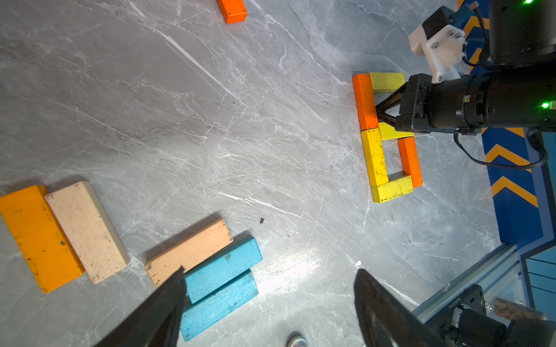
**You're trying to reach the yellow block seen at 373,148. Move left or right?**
right

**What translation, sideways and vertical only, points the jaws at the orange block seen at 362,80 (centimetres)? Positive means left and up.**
[-15.4, 6.7]

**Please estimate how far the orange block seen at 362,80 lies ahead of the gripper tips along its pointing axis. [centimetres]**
29.9

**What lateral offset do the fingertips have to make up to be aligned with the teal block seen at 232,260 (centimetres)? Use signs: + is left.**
4.7

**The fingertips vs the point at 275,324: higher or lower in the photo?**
higher

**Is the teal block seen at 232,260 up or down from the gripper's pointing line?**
down

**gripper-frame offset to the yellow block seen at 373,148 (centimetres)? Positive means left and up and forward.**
[-17.4, -3.1, 24.9]

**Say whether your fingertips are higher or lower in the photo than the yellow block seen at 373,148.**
lower

